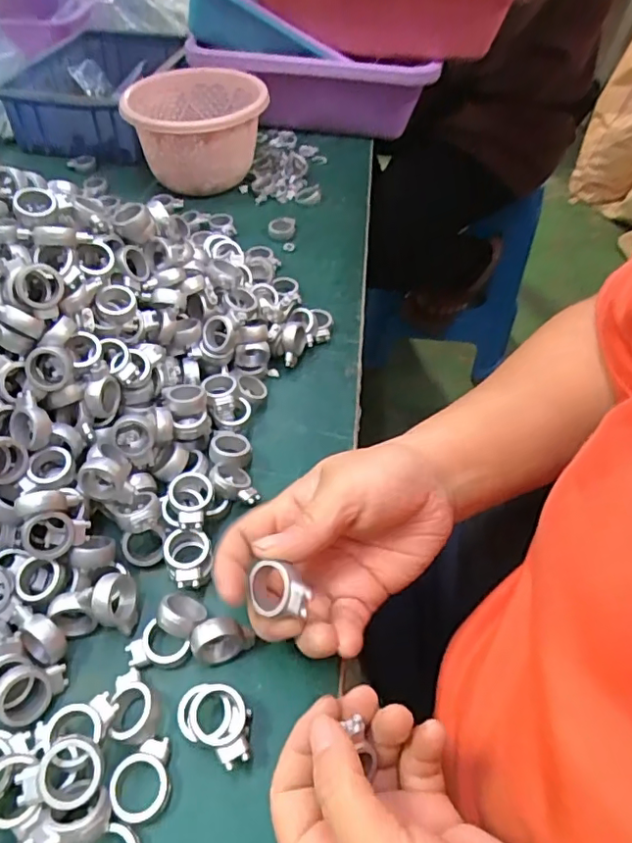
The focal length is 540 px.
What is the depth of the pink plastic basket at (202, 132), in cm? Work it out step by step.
Edge pixels: (118, 104), (269, 104)
Real size ≈ 15.7 cm
Size in pixels = 269 − 118 = 151 px
Depth = focal length × real size / size in pixels = 540 × 15.7 / 151 = 56.1 cm
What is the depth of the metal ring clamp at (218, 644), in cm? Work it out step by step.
Edge pixels: (189, 641), (255, 641)
Real size ≈ 3.3 cm
Size in pixels = 255 − 189 = 66 px
Depth = focal length × real size / size in pixels = 540 × 3.3 / 66 = 27.0 cm
